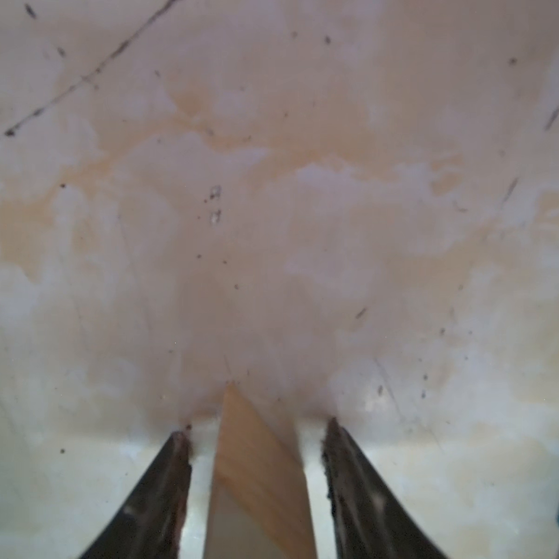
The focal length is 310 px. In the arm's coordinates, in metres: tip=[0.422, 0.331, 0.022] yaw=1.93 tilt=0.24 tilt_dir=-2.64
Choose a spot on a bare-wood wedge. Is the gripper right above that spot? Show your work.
Bare-wood wedge: pixel (257, 483)
Spot straight below the gripper: (259, 447)
Offset right in the image ~ 0.000 m
Offset up in the image ~ 0.000 m
Image right, in the arm's axes = (cos(yaw), sin(yaw)) = (cos(1.93), sin(1.93)) = (-0.352, 0.936)
Image up, in the arm's axes = (-sin(yaw), cos(yaw)) = (-0.936, -0.352)
Move = offset right * image right + offset up * image up = 0.000 * (-0.352, 0.936) + 0.000 * (-0.936, -0.352) = (0.000, 0.000) m
New position = tip + move = (0.422, 0.331) + (0.000, 0.000) = (0.422, 0.331) m
Length of the move = sqrt(0.000**2 + 0.000**2) = 0.000 m
Lined up (within 0.02 m)? 0.000 < 0.02, so yes
